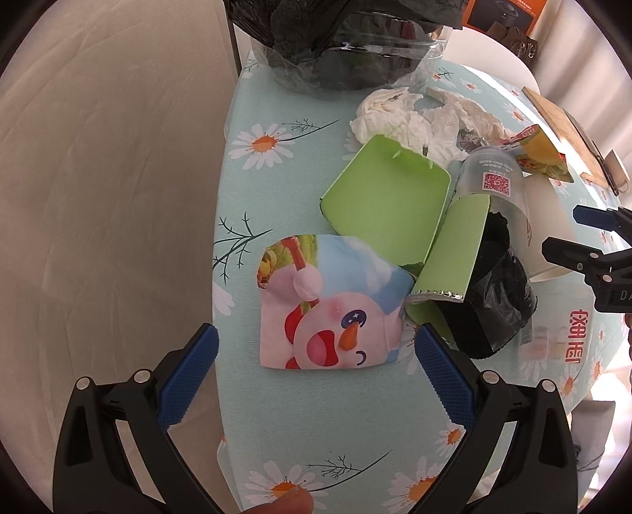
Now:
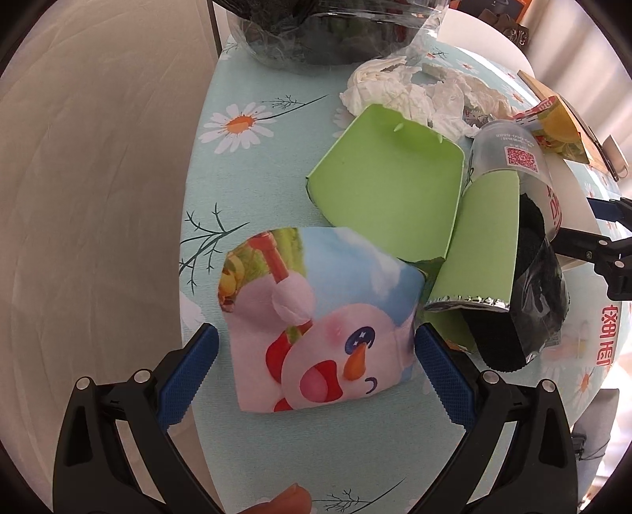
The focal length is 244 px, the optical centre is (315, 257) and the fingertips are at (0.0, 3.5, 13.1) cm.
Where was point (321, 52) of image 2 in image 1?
[335, 82]
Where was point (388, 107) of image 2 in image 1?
[389, 136]
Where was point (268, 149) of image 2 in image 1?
[288, 168]
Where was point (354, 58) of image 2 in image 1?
[364, 86]
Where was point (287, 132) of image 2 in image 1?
[304, 153]
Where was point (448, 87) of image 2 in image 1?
[446, 113]
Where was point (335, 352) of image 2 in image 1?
[334, 325]
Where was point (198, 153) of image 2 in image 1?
[228, 168]
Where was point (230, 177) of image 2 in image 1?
[257, 191]
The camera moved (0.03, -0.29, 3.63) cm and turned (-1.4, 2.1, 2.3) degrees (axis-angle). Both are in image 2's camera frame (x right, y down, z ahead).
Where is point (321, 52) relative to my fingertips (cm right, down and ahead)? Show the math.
In image 1: (335, 82)
Lens distortion: too large to triangulate
Depth by eye ≈ 15.6 cm
Right of the camera ≈ 0.5 cm
Down from the camera ≈ -17.7 cm
Offset = (right, down, depth) − fingertips = (0.5, -17.7, 15.6) − (0.0, 3.5, 13.1) = (0.5, -21.2, 2.5) cm
Between the fingers? no
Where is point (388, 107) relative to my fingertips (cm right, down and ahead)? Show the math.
In image 1: (389, 136)
Lens distortion: too large to triangulate
Depth by eye ≈ 13.7 cm
Right of the camera ≈ 5.0 cm
Down from the camera ≈ -10.2 cm
Offset = (right, down, depth) − fingertips = (5.0, -10.2, 13.7) − (0.0, 3.5, 13.1) = (5.0, -13.7, 0.6) cm
Between the fingers? no
